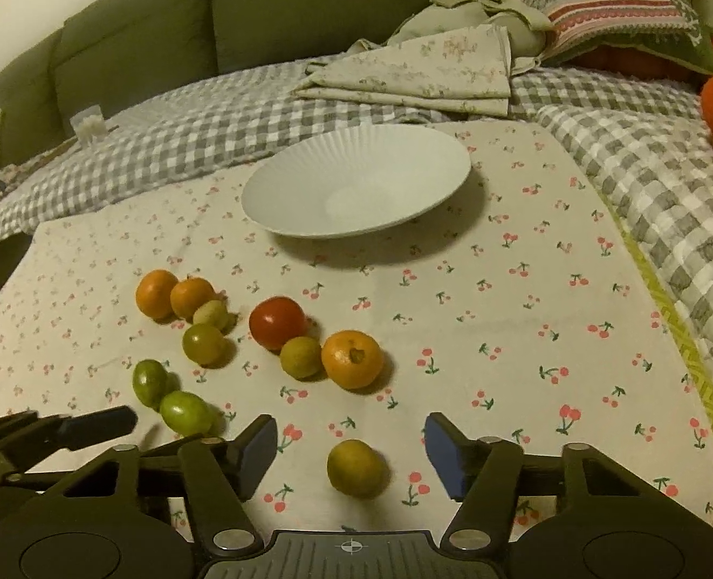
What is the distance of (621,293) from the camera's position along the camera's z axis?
228 mm

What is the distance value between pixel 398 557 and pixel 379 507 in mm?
142

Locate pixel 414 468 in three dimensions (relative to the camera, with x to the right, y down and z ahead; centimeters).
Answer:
(3.0, 9.1, 18.9)

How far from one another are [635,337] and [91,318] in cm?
46.0

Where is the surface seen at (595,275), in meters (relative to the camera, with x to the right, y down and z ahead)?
(0.166, -0.013, 0.246)

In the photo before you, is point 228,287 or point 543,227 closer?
point 543,227

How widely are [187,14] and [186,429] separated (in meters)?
1.10

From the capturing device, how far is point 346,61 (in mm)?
628

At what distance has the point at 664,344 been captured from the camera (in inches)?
7.45

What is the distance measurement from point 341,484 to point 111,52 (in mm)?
1274

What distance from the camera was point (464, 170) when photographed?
1.062 ft

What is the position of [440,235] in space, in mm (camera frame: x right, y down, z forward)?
(69, -45, 325)

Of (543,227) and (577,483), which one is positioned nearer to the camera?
(577,483)

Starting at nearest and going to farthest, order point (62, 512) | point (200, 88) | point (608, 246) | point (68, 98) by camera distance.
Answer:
point (62, 512) → point (608, 246) → point (200, 88) → point (68, 98)

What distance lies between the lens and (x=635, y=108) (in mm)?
432

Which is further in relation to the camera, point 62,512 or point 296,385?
point 296,385

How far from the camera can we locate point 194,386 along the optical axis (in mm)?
254

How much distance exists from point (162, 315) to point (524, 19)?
639mm

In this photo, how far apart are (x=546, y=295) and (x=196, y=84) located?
37.47 inches

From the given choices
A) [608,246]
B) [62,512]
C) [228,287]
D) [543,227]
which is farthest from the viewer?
[228,287]

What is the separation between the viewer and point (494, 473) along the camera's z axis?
0.246 ft

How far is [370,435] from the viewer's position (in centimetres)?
20.8

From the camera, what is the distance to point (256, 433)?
0.11 meters
